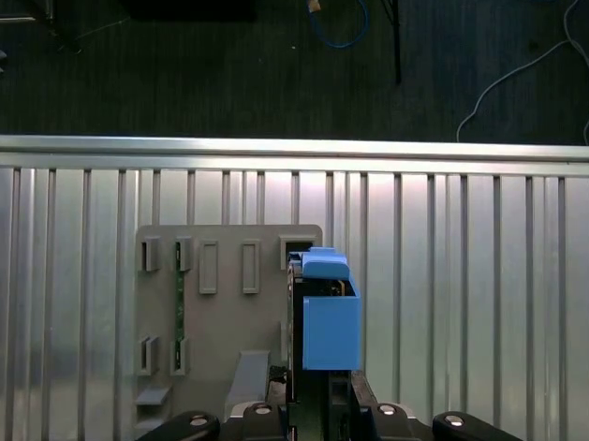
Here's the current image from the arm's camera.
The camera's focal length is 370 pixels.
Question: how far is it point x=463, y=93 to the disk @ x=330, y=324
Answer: 136.6 centimetres.

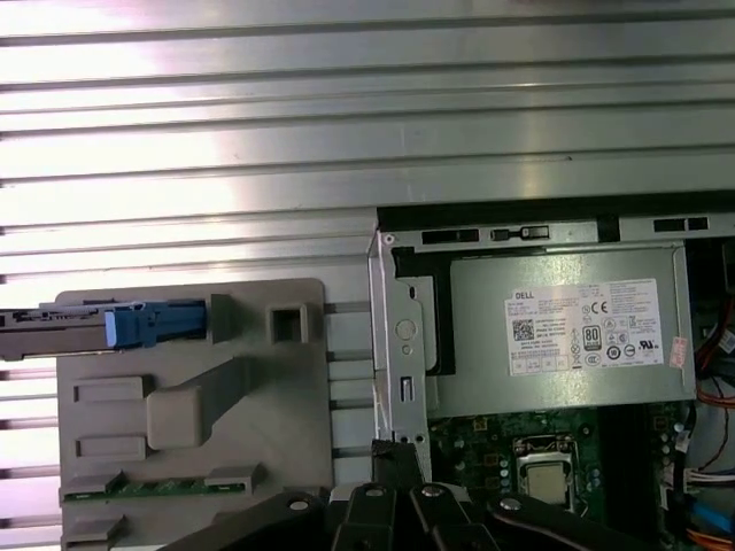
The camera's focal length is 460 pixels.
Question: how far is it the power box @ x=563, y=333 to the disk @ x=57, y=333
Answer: 24.6 centimetres.

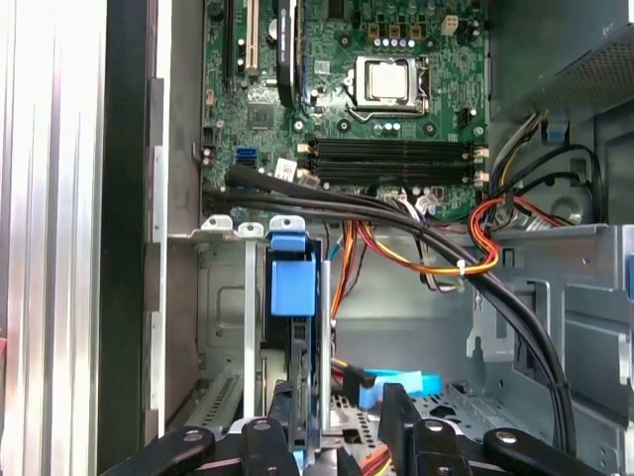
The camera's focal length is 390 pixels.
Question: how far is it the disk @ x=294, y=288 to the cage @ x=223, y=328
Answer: 17.4 centimetres.

